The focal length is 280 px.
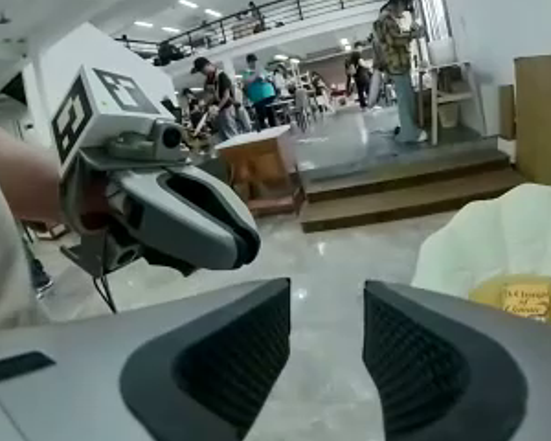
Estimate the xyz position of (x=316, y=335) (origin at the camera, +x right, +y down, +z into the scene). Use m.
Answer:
(0.178, 0.546, 1.311)

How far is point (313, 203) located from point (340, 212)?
0.34 m

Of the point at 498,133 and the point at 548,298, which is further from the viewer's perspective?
the point at 498,133

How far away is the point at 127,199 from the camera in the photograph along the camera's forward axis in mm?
184

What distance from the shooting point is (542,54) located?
1091 mm

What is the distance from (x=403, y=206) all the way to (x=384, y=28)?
1767mm

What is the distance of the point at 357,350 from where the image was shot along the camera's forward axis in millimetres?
1149

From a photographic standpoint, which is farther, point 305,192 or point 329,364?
point 305,192

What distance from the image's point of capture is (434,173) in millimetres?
1976

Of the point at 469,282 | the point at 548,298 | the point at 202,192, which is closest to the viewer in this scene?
the point at 202,192

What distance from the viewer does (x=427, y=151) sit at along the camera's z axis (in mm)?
2231

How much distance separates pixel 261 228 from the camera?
8.076 feet

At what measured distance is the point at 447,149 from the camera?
2.12m

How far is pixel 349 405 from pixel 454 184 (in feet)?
5.69

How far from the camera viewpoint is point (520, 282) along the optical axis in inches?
31.52

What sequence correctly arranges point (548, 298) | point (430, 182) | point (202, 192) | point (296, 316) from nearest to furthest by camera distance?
point (202, 192)
point (548, 298)
point (296, 316)
point (430, 182)

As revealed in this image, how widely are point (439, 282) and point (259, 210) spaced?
1.89 meters

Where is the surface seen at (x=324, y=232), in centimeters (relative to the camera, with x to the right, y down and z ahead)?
(36.2, 9.6, 210.3)

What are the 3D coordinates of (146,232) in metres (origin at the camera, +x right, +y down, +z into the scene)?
(-0.086, 0.010, 0.187)

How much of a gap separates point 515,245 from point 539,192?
0.25m

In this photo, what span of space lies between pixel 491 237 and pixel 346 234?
1.10m

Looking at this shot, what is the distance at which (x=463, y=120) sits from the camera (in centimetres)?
251.0

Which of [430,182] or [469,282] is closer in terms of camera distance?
[469,282]
